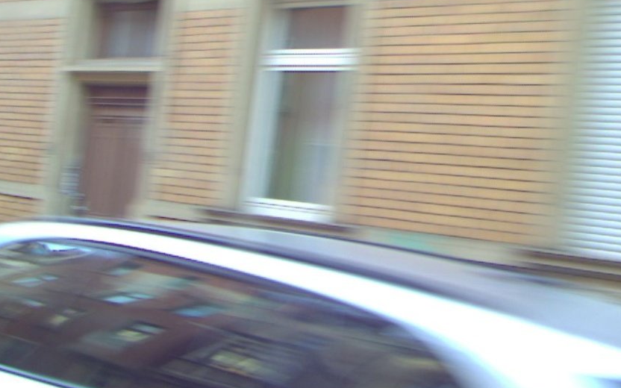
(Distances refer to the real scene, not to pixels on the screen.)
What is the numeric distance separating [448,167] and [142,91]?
367 centimetres

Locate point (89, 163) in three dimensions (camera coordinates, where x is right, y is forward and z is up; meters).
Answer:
(-2.45, 8.28, 0.31)

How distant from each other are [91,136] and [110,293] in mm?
6397

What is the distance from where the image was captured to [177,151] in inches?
285

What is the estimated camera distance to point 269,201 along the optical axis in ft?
24.0

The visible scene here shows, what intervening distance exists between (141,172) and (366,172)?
2.88 m

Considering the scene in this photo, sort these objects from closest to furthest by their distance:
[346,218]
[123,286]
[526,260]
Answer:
[123,286] < [526,260] < [346,218]

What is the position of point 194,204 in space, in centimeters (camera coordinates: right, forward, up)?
(-110, 703, -10)

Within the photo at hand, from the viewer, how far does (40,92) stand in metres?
8.46

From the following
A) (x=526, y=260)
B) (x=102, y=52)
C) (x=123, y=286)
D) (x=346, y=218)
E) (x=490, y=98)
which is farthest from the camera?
(x=102, y=52)

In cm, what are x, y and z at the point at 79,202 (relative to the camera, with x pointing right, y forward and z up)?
(-255, 822, -10)

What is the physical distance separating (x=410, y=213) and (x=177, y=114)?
2.71 metres

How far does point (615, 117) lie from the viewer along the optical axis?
5205 millimetres

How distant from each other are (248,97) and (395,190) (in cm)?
178

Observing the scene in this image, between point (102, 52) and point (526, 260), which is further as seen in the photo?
point (102, 52)

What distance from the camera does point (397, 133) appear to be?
593 cm

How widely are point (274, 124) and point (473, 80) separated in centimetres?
235

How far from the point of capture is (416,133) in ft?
19.1

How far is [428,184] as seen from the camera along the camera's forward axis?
227 inches

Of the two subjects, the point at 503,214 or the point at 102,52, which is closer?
the point at 503,214

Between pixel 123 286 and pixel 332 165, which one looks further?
pixel 332 165

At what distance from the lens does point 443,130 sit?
5727 mm

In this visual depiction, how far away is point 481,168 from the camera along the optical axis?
18.1ft
